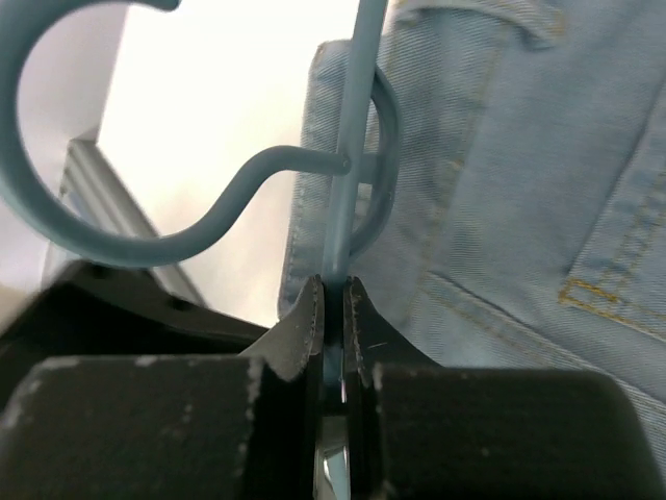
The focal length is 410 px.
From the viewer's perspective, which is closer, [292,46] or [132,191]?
[292,46]

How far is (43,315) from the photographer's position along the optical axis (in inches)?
5.66

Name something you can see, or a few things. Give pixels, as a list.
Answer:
- patch pocket (624, 251)

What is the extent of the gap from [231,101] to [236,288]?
0.490ft

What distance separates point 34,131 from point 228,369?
0.541 meters

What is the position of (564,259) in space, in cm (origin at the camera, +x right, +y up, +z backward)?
(9.9, 0.0, -17.0)

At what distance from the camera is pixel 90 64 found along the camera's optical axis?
1.436 ft

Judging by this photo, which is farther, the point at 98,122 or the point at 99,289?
the point at 98,122

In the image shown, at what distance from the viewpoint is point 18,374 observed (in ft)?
0.427

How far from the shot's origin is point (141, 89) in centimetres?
41.5

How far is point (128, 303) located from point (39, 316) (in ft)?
0.094

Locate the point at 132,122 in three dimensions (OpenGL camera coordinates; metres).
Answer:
(-0.213, 0.147, -0.427)

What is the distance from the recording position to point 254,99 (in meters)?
0.304

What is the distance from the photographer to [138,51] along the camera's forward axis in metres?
0.416

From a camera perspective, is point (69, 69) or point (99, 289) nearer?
point (99, 289)

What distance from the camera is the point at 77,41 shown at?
41.8 centimetres

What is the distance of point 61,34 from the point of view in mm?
407

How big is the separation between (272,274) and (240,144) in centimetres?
10.6
